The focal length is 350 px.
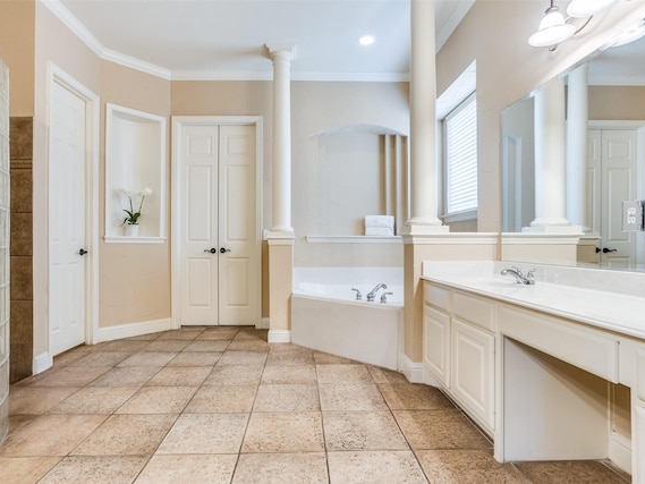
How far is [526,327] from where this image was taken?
1392 millimetres

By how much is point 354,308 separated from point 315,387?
0.75m

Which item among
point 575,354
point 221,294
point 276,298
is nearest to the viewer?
point 575,354

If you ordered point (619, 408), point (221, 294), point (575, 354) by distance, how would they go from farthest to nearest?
point (221, 294), point (619, 408), point (575, 354)

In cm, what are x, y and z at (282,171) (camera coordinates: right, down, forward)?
(-39, -68, 341)

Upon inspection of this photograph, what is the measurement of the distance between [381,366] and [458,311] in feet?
3.28

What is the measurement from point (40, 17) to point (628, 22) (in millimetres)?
3610

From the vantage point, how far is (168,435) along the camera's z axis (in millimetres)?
1716

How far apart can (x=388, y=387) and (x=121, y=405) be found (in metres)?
1.62

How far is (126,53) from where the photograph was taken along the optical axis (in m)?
3.46

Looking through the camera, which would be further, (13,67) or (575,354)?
(13,67)

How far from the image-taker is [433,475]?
1.45 metres

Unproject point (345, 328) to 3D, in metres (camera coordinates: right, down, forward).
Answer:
(0.18, 0.70, 2.90)

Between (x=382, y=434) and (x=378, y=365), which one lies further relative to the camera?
(x=378, y=365)

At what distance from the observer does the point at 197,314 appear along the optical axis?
391 cm

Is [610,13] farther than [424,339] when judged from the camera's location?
No

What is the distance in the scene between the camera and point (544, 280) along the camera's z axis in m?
1.96

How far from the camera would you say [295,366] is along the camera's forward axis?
2681 mm

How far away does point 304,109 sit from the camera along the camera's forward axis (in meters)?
3.93

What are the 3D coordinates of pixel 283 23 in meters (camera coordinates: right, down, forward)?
(-0.34, -1.90, 3.07)

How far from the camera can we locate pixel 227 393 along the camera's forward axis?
7.18 feet

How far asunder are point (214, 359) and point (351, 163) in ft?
8.45

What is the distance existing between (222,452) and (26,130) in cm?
258
